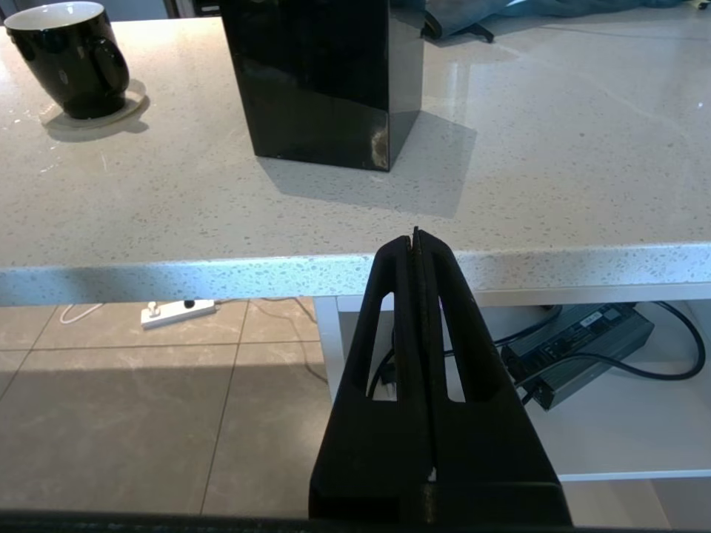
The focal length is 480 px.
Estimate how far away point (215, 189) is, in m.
0.381
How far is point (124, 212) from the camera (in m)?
0.364
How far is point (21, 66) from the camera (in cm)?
60.8
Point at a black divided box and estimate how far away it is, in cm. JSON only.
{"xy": [327, 54], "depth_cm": 33.3}
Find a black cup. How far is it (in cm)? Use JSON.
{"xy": [61, 32], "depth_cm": 43.1}
